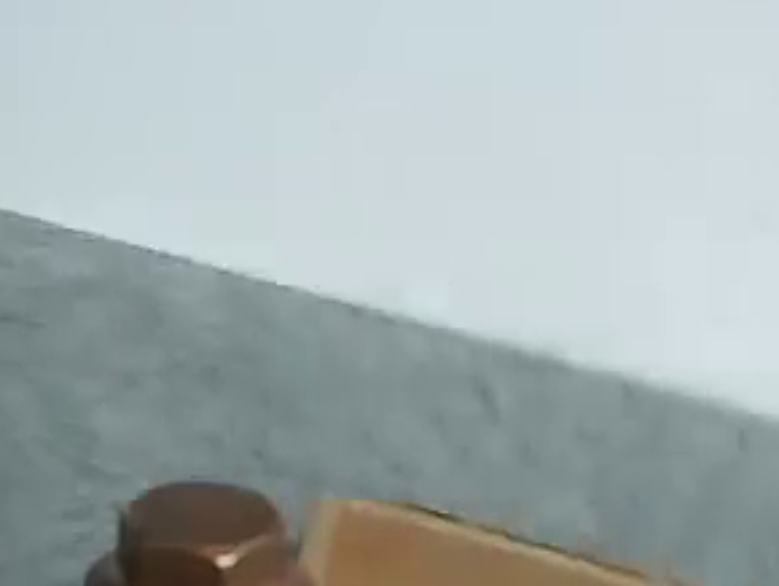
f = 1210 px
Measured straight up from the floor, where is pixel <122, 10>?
roughly 8.6 cm
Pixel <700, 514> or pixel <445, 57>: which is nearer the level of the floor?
pixel <700, 514>
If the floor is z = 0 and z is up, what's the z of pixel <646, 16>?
roughly 12.5 cm
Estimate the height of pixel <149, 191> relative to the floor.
roughly 2.5 cm
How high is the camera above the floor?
roughly 22.0 cm
